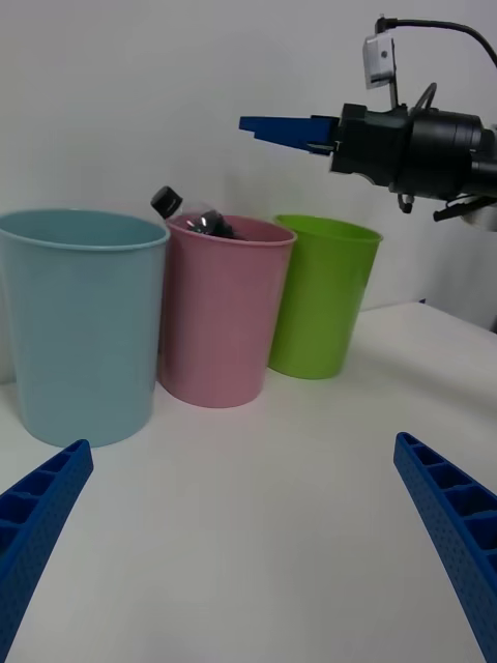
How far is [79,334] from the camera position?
35.9 centimetres

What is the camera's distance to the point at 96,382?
383 millimetres

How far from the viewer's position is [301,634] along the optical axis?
272 mm

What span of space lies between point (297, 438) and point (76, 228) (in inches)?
13.57

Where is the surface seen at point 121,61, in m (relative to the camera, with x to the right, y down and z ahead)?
(-0.139, -0.302, 0.448)

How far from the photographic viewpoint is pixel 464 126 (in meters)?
0.327

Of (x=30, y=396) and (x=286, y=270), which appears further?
(x=286, y=270)

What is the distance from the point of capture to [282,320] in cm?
57.6

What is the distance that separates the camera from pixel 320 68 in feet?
1.963

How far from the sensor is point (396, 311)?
92.1 cm

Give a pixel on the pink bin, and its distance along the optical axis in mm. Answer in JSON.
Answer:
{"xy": [223, 311], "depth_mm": 442}

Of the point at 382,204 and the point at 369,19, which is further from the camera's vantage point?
the point at 382,204

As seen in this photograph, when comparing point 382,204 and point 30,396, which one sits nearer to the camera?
point 30,396

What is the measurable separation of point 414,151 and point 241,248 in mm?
176

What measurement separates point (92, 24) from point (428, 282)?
34.89 inches

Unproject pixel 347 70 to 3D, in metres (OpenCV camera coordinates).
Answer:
(0.156, -0.409, 0.628)

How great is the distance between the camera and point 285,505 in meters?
0.373

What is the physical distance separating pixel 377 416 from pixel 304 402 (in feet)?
0.311
